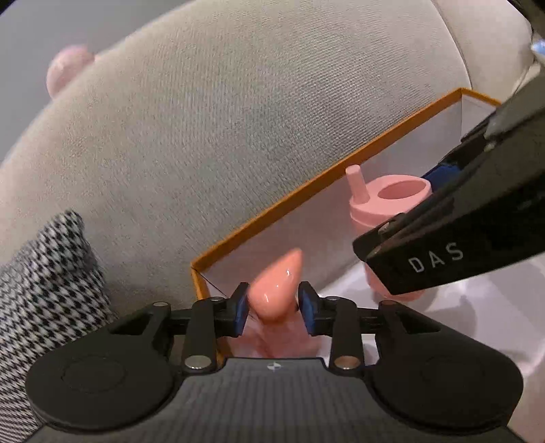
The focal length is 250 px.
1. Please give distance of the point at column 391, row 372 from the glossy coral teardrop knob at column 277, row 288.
7.9 centimeters
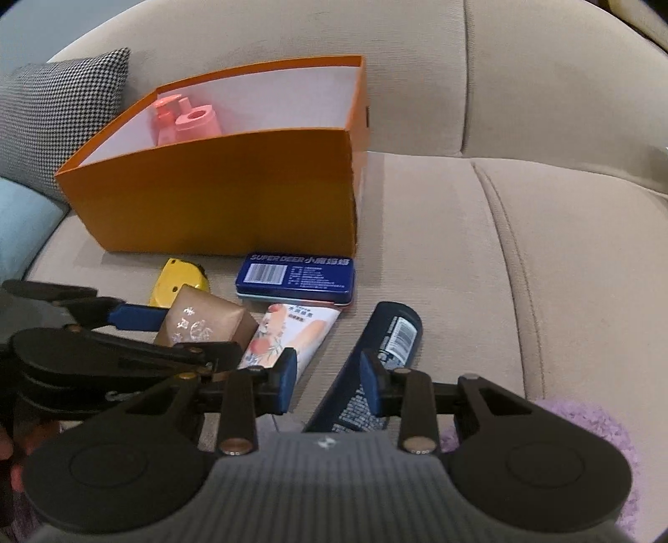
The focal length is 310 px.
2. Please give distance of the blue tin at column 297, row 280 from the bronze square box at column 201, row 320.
7.1 centimeters
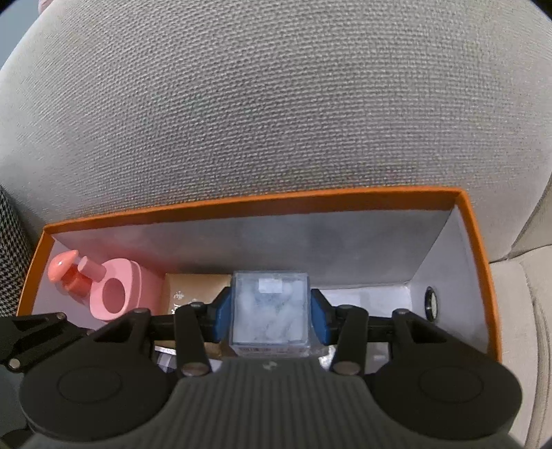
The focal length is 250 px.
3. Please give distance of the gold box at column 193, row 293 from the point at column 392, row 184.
14.0 centimeters
